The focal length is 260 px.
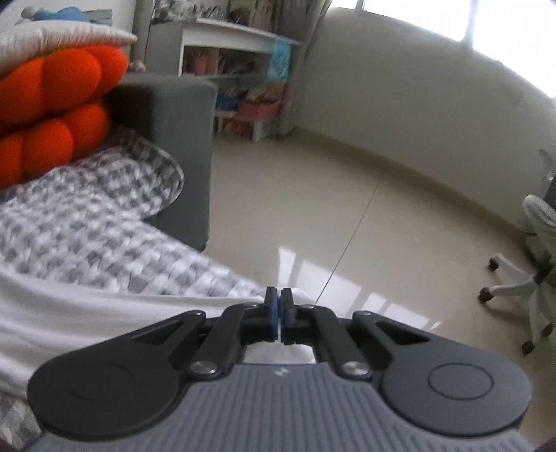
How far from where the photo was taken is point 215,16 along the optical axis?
3.589 ft

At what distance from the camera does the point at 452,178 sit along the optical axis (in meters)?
1.460

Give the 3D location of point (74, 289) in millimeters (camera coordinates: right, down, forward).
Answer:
(-183, 52, 170)

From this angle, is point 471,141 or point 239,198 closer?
point 239,198

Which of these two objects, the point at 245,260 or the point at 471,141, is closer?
the point at 245,260

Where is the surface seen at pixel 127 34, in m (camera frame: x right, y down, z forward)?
(-0.358, -0.460, 0.388)

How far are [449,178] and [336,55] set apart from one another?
3.738 feet

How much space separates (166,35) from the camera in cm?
75.4

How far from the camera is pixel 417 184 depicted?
158.8cm

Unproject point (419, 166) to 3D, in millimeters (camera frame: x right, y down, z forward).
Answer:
(959, -445, 1548)

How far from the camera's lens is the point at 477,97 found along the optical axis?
3.657 ft

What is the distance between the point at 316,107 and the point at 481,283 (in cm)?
153.0

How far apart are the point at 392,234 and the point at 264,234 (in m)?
0.564

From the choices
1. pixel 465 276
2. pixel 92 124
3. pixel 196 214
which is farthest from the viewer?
pixel 465 276

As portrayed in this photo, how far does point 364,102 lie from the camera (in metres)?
1.518

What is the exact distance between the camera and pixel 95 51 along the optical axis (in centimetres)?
30.2

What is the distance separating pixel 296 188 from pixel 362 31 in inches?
47.59

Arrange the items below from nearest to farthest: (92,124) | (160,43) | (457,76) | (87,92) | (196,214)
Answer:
(87,92) < (92,124) < (196,214) < (160,43) < (457,76)

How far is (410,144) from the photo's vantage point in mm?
1512

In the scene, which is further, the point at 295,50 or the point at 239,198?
the point at 295,50

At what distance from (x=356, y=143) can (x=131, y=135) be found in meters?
1.566

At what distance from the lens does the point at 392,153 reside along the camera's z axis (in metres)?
1.604

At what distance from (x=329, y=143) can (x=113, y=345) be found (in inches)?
73.95
